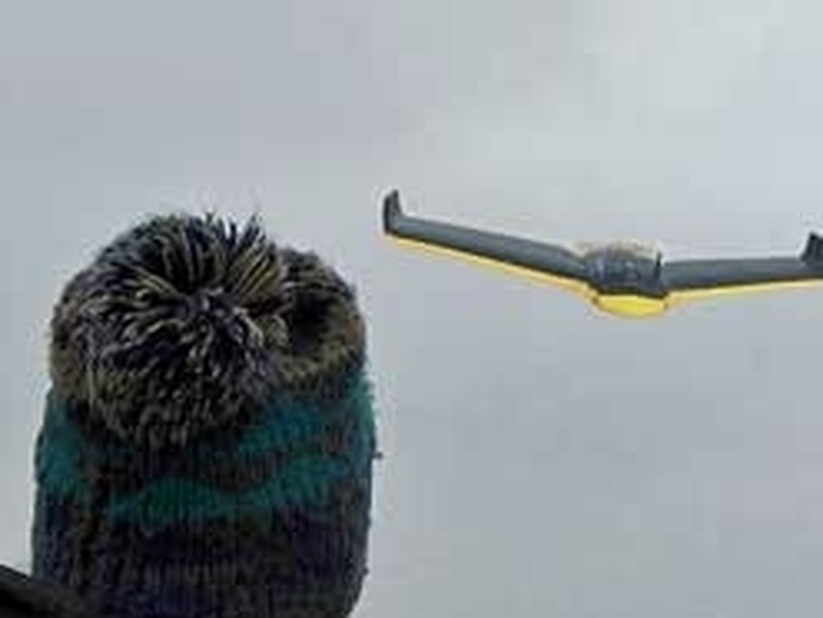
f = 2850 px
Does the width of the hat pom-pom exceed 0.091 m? Yes
